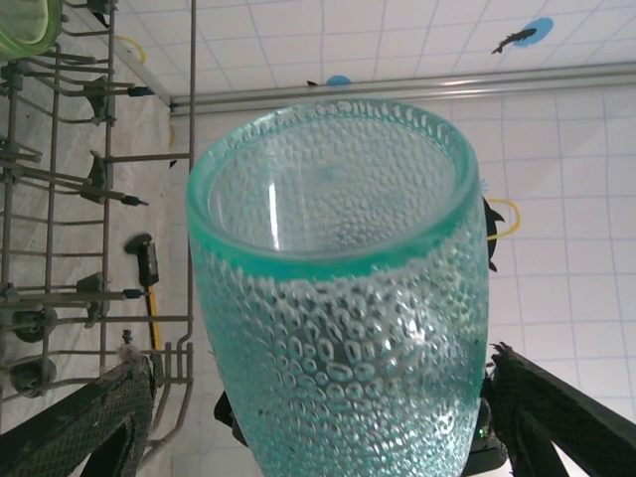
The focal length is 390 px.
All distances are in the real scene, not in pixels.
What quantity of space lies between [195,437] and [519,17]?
2.810ft

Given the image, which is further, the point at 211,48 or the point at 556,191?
the point at 556,191

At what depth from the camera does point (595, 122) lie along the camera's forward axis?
71.5 centimetres

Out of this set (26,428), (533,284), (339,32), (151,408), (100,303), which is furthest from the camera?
(533,284)

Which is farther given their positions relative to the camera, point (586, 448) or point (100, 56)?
point (100, 56)

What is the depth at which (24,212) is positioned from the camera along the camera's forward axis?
35.8cm

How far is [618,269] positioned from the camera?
2.264 ft

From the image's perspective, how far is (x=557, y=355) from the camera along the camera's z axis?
2.245ft

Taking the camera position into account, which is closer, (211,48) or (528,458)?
(528,458)

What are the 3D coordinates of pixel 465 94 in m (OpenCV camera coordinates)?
(0.277, -0.271, 0.722)

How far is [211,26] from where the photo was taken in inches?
21.62

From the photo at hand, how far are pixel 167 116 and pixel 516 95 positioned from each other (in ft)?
2.104

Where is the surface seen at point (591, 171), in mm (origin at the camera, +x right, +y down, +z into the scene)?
(506, -127, 709)

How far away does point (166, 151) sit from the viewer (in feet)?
2.187

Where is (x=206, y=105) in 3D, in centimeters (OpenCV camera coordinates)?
(-21.2, -25.7, 74.3)

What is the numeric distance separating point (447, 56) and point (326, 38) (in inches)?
8.38

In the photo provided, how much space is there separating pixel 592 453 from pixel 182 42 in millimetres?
665

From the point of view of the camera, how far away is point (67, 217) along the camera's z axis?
1.363 feet

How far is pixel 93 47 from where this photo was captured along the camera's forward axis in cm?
47.8

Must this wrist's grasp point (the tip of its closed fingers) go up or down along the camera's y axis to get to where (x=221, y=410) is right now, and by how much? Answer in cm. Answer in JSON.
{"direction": "down", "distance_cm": 5.7}

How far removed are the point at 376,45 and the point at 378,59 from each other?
0.042 metres

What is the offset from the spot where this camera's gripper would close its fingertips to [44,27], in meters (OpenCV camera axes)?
(-0.156, -0.154, 0.124)

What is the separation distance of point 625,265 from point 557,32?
41.9cm

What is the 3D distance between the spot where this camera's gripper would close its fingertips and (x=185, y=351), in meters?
0.276

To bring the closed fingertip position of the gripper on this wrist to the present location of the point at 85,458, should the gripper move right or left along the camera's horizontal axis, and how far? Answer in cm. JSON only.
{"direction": "left", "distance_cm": 4.5}

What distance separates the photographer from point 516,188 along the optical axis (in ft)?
2.347

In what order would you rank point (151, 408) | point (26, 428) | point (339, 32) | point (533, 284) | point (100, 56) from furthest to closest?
point (533, 284)
point (339, 32)
point (100, 56)
point (151, 408)
point (26, 428)
